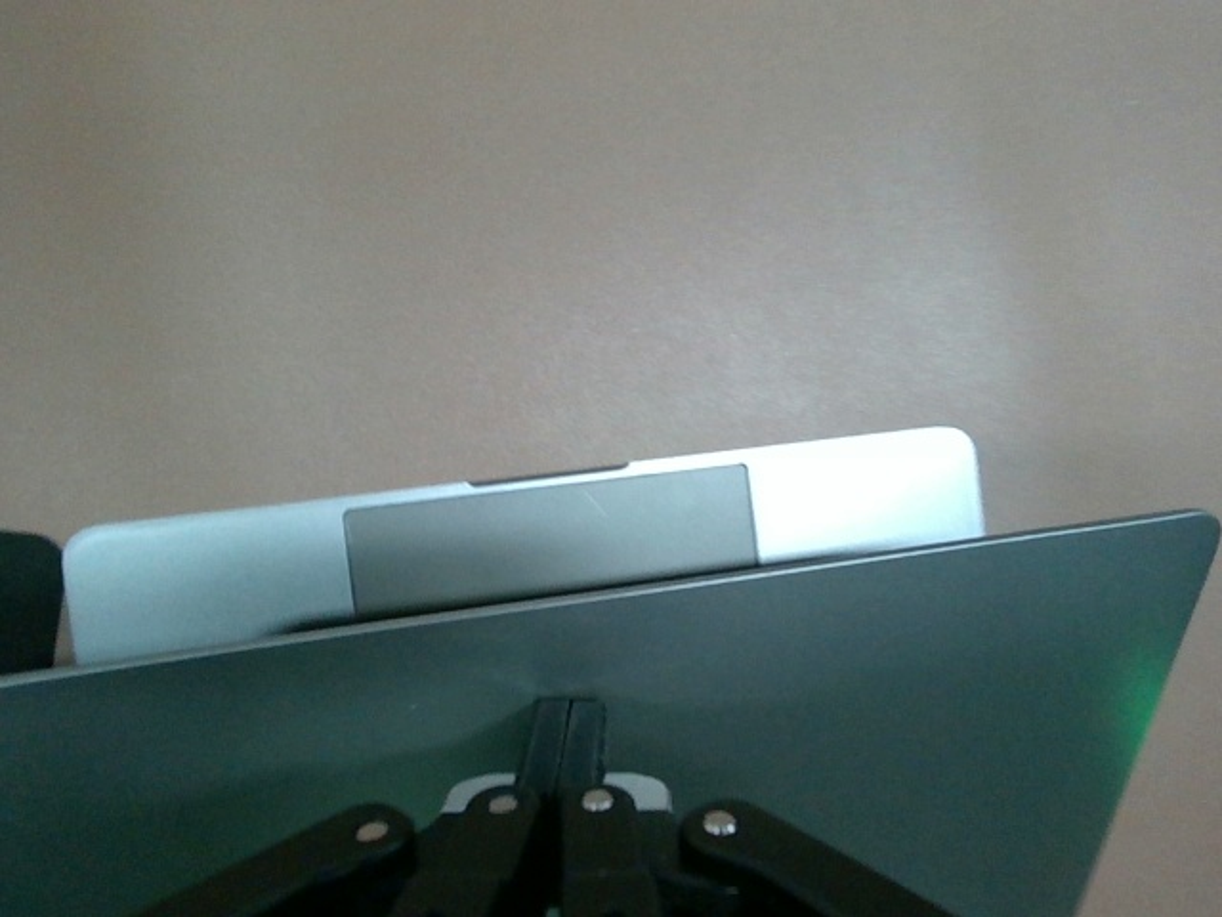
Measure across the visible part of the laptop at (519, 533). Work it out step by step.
Physical size ~ 31.1 cm
Endpoints: (65, 599), (976, 468)
Apparent size = sqrt((976 - 65)**2 + (599 - 468)**2) = 920 px
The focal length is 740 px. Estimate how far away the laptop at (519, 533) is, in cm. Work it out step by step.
Depth = focal length * physical size / apparent size = 740 * 31.1 / 920 = 25.0 cm
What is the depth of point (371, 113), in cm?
25.2
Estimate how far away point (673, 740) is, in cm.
16.5
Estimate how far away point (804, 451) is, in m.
0.264
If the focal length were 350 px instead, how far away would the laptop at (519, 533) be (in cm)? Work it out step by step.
Depth = focal length * physical size / apparent size = 350 * 31.1 / 920 = 11.8 cm
